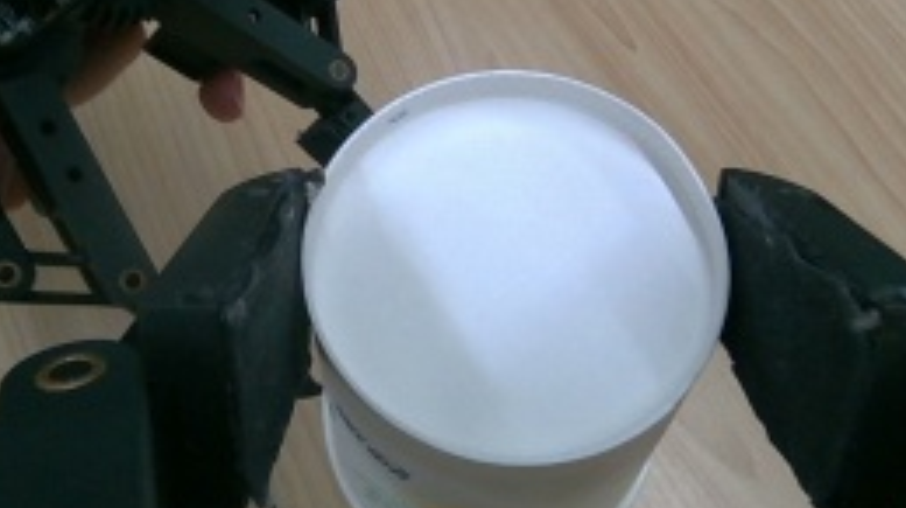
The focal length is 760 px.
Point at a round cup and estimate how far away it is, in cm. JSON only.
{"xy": [515, 264], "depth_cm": 9.1}
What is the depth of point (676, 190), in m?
0.095
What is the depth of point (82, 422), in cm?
6.1
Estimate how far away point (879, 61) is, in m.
0.324
